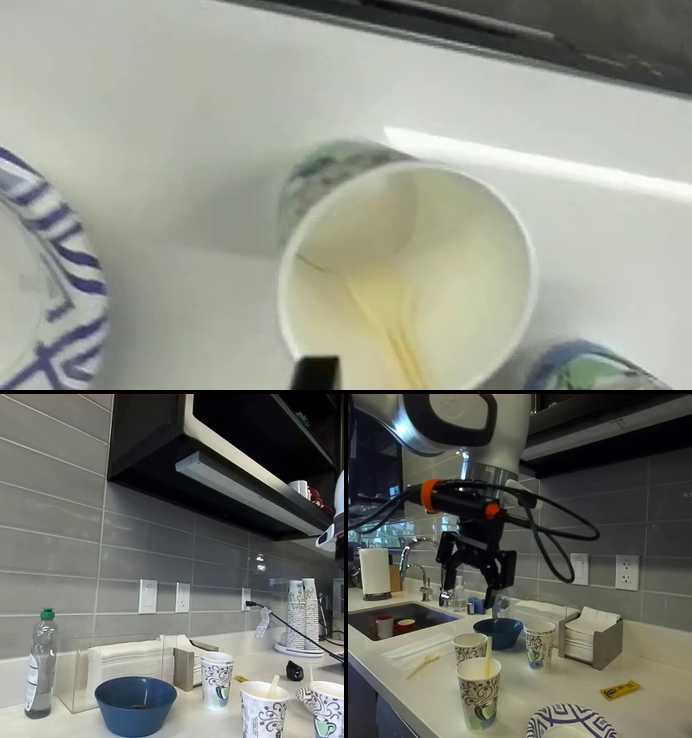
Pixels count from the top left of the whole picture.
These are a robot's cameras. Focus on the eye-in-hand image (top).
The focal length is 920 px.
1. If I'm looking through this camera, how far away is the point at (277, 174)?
About 15.7 inches.
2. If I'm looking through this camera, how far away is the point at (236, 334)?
About 16.3 inches.
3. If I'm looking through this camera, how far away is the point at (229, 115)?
About 15.3 inches.
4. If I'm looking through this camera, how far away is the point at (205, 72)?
About 15.1 inches.
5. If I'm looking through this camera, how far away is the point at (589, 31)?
About 50.7 inches.
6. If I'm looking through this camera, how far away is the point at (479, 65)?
About 15.8 inches.
